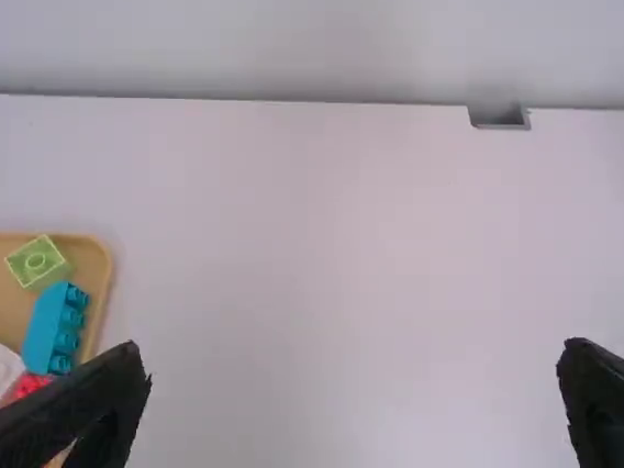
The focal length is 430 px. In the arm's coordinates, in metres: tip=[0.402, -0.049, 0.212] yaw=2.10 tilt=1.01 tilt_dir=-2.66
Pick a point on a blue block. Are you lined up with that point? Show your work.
Blue block: pixel (51, 344)
Going straight down, the gripper lands at: (328, 439)
Error right in the picture ~ -0.188 m
Error up in the picture ~ 0.052 m
Picture right, in the arm's axes = (cos(yaw), sin(yaw)) = (cos(2.10), sin(2.10)) = (-0.505, 0.863)
Picture up, in the arm's axes = (-sin(yaw), cos(yaw)) = (-0.863, -0.505)
Move = error right * picture right + error up * picture up = -0.188 * (-0.505, 0.863) + 0.052 * (-0.863, -0.505) = (0.050, -0.189) m
Goal = tip + move = (0.402, -0.049) + (0.050, -0.189) = (0.452, -0.238) m
Length of the move = sqrt(0.050**2 + (-0.189)**2) = 0.196 m
Lined up (within 0.02 m)? 0.196 >= 0.02, so no
